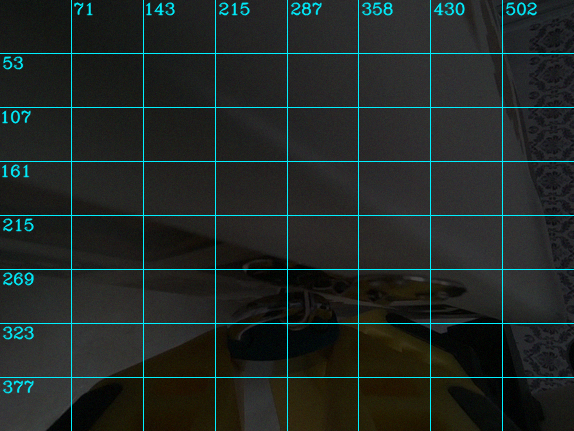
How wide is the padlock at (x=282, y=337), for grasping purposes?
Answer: 0.014 m.
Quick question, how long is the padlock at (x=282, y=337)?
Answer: 0.025 m.
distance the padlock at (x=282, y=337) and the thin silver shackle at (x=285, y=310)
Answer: 0.006 m.
